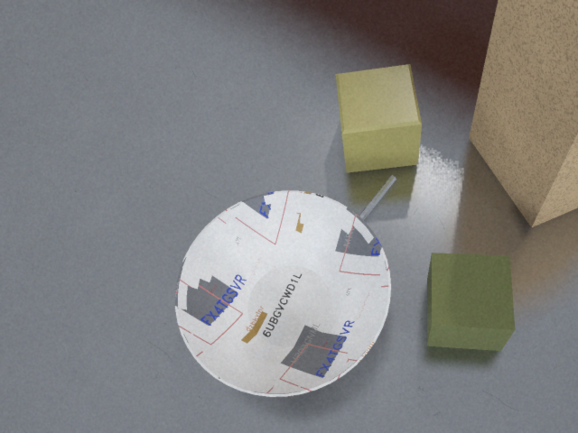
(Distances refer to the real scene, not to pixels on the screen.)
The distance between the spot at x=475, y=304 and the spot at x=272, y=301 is 10.3 centimeters.
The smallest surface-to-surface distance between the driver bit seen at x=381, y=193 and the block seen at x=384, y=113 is 0.6 centimeters.
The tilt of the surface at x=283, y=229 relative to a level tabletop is 45°.
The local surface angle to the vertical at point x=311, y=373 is 44°.
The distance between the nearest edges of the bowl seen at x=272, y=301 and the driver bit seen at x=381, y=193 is 2.4 centimeters.
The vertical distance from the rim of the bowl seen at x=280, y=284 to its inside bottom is 2.9 centimeters.
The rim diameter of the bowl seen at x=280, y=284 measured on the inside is 10.1 centimeters.
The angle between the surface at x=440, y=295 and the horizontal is 0°.
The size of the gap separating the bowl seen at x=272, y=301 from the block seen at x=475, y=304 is 1.8 centimeters.
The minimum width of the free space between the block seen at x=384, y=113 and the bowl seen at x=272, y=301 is 3.4 centimeters.
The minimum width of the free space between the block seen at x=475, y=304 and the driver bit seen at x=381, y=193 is 4.7 centimeters.
